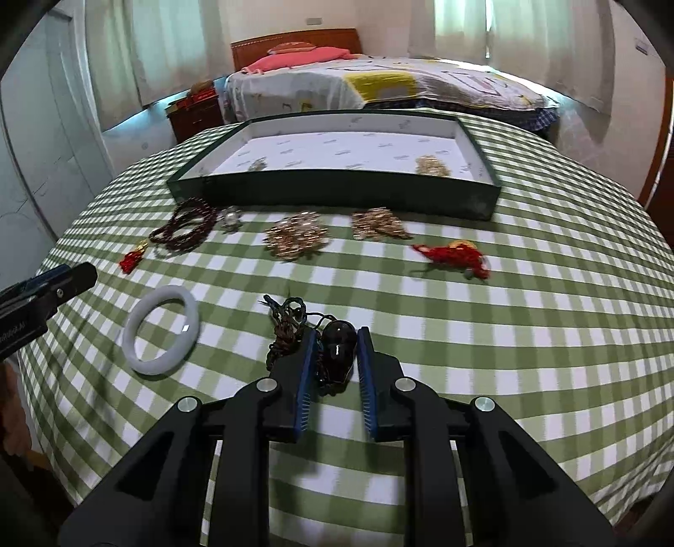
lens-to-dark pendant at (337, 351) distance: 11 cm
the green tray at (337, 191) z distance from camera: 20 cm
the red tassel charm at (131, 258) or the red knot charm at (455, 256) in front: the red knot charm
